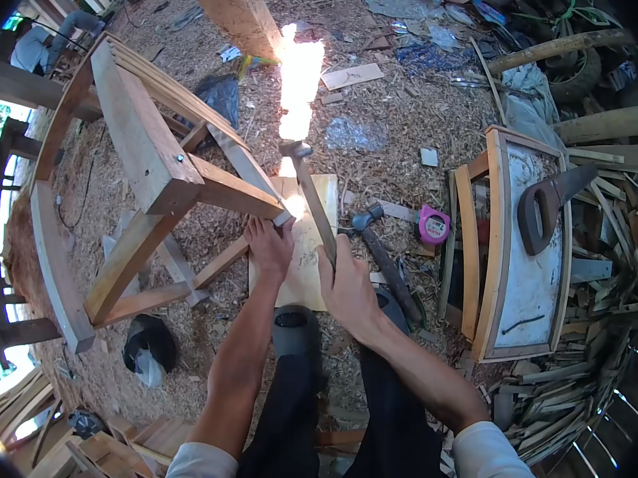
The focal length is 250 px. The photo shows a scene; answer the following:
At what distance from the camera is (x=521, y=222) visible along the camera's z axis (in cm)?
29.8

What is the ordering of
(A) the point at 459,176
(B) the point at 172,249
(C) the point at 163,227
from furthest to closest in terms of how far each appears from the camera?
(B) the point at 172,249 > (A) the point at 459,176 > (C) the point at 163,227

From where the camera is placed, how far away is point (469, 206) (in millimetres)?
428

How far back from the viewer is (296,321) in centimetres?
50.0

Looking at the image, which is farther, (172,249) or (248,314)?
(172,249)

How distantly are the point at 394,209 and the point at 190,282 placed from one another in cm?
50.5

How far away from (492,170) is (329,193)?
322mm

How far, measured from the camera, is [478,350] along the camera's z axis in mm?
295

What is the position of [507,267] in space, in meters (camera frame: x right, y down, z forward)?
(0.289, 0.044, 0.295)

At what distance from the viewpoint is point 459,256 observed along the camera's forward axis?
0.51 meters

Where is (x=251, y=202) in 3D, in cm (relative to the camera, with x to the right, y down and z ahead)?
(-9.2, -4.9, 32.3)

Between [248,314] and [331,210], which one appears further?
[331,210]

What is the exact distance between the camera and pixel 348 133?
1.822 ft

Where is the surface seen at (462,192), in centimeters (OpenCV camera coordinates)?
(31.1, -10.0, 46.0)

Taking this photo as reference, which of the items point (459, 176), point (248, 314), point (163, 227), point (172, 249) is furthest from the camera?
point (172, 249)

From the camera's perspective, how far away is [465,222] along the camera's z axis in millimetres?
446

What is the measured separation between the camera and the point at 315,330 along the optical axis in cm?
50.3

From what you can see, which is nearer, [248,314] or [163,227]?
[163,227]

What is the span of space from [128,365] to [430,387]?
76.6 centimetres

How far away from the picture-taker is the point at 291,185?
517 millimetres

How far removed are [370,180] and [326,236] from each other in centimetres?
30.7

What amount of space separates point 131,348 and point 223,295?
0.35 meters

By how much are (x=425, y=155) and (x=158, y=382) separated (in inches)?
37.49
